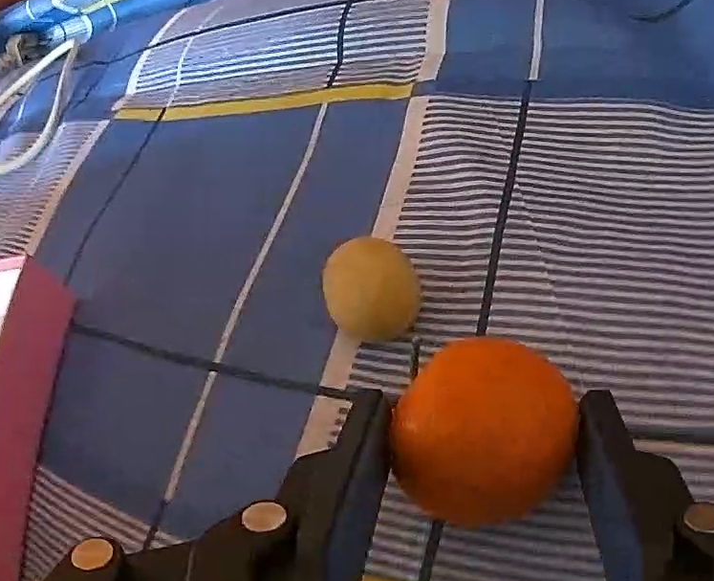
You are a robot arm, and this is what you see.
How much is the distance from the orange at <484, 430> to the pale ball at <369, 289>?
Approximately 5.6 cm.
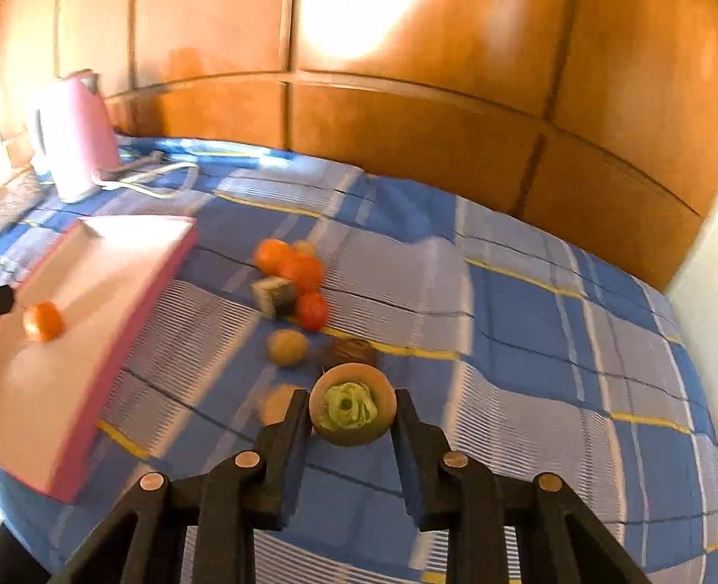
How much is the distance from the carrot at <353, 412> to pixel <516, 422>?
Approximately 17.4 cm.
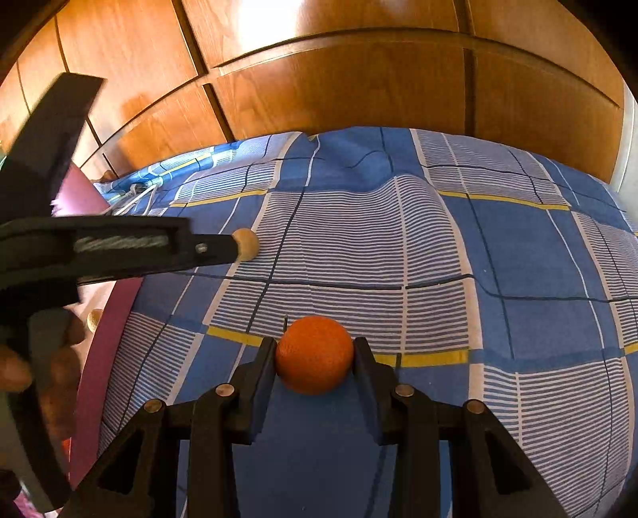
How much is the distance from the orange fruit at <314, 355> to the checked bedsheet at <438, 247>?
Approximately 10.6 cm.
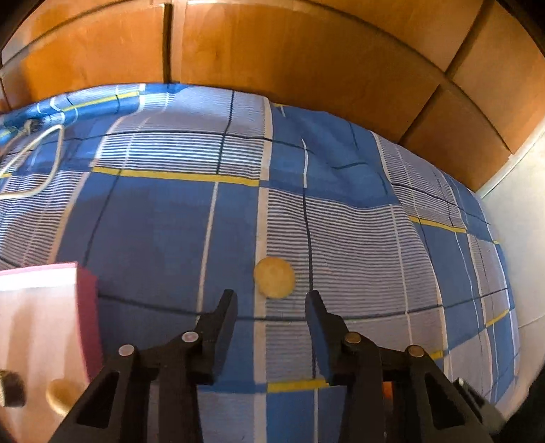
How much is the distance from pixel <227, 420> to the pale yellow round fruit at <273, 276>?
Approximately 10.0 cm.
